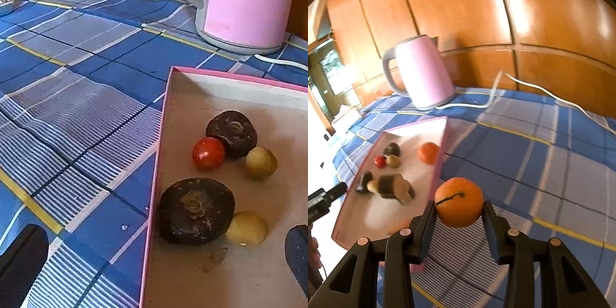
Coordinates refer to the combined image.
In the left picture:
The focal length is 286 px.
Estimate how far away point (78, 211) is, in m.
0.190
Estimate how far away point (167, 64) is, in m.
0.356
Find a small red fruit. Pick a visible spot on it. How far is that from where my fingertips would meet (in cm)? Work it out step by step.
Where the fingertips would meet: at (165, 216), depth ≈ 13.1 cm
Small red fruit: at (208, 153), depth ≈ 21.4 cm
Forward = object depth - fingertip depth = 21.4 - 13.1 = 8.3 cm
Right of the fingertips ≈ 3.3 cm
Down from the fingertips ≈ -2.6 cm
Distance = √(forward² + right² + down²) = √(8.3² + 3.3² + (-2.6)²) = 9.3 cm
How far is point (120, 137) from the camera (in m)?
0.250
